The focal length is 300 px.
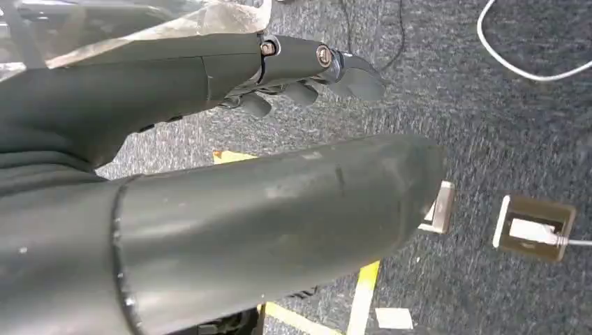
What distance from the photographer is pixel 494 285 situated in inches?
25.77

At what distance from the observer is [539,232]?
0.601 metres

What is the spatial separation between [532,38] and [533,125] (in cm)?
16.3

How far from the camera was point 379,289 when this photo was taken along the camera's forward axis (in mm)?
774

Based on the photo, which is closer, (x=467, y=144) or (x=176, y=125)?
(x=467, y=144)

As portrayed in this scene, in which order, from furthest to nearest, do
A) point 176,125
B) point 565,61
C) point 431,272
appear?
point 176,125 → point 431,272 → point 565,61

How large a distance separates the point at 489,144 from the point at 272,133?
1.711 feet

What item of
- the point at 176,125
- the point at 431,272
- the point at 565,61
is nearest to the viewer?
the point at 565,61

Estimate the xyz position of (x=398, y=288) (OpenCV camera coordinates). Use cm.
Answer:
(24.4, 30.2, 75.1)

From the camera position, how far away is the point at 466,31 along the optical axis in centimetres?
60.1

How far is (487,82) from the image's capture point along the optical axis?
60.0cm

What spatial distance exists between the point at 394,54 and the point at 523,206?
420 millimetres

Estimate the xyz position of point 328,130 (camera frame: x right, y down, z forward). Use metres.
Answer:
(0.069, -0.098, 0.765)

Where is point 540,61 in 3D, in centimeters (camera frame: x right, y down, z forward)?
(45.3, -20.5, 56.0)

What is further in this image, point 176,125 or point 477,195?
point 176,125

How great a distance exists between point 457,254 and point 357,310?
311 mm

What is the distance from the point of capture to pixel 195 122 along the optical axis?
0.954 m

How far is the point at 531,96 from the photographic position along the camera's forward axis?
57.3 centimetres

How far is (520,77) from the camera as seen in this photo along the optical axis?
22.65 inches

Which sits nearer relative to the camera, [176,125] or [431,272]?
[431,272]

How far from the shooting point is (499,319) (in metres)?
0.661

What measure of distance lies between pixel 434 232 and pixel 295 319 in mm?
502

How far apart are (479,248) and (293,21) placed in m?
0.698
